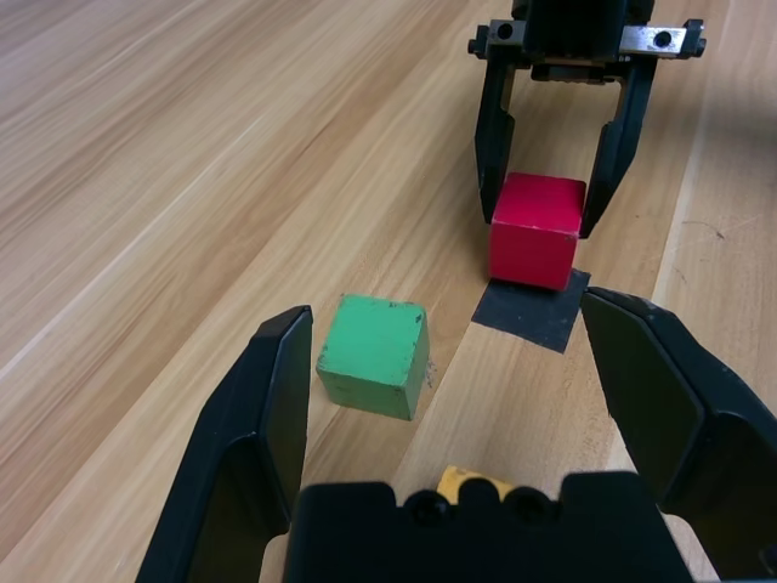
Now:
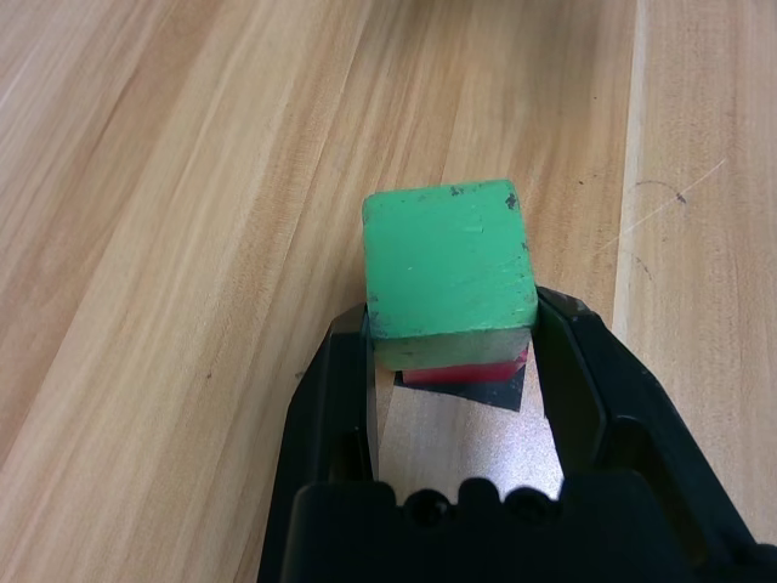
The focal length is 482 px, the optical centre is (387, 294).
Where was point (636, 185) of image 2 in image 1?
[682, 223]
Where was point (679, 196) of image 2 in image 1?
[718, 233]
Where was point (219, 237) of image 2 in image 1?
[366, 216]
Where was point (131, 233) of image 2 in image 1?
[309, 207]
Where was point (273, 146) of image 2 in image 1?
[414, 169]
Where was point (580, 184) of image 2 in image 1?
[637, 217]
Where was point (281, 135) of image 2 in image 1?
[420, 164]
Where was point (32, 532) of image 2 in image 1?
[208, 363]
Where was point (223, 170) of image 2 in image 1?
[377, 179]
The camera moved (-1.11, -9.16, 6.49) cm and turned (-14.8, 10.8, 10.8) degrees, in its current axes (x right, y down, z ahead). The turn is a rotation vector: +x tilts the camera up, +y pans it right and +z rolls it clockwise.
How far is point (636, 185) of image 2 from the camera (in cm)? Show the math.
Match in image 1: (682, 223)
Lens distortion: small
With the camera's turn undone = (682, 223) rotated by (14.8, -10.8, -10.8) degrees = (559, 54)
Shift in y = 54 − 185 = -131 px
Pixels from centre = 54 − 294 = -240 px
Depth = (focal length × move down − pixels from centre × move ahead) / shift = (482 × (-9.16) − (-240) × 6.49) / (-131) = (-4415.12 − (-1557.6)) / (-131) = -2857.52 / (-131) = 21.8 cm
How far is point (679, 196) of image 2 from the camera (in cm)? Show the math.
Match in image 1: (718, 233)
Lens distortion: small
With the camera's turn undone = (718, 233) rotated by (14.8, -10.8, -10.8) degrees = (591, 60)
Shift in y = 60 − 196 = -136 px
Pixels from centre = 60 − 294 = -234 px
Depth = (focal length × move down − pixels from centre × move ahead) / shift = (482 × (-9.16) − (-234) × 6.49) / (-136) = (-4415.12 − (-1518.66)) / (-136) = -2896.46 / (-136) = 21.3 cm
